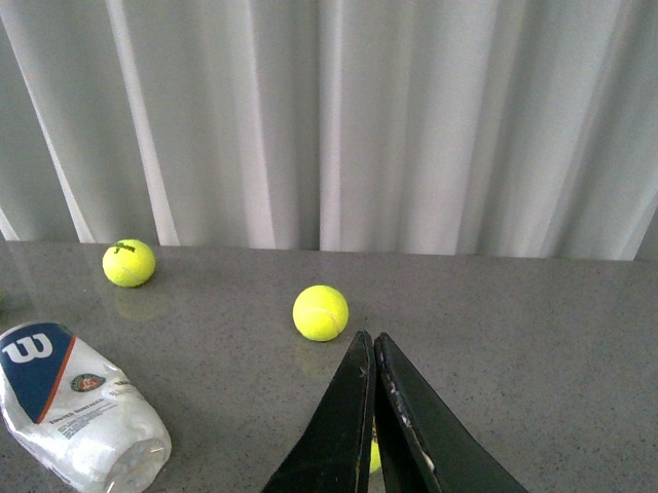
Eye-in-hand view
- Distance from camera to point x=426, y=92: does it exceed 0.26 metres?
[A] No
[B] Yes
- [B]
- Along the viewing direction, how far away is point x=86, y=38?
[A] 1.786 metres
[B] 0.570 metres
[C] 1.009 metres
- [B]
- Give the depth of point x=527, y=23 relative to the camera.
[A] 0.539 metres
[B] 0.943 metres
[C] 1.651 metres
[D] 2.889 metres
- [A]
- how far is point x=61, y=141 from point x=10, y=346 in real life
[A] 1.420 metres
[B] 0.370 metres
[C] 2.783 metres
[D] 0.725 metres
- [B]
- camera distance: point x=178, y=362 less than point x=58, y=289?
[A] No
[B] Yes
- [B]
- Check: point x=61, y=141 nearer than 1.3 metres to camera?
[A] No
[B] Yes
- [B]
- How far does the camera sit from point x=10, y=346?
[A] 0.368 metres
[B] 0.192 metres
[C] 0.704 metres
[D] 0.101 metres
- [A]
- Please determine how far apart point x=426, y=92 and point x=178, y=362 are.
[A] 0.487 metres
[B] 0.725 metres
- [A]
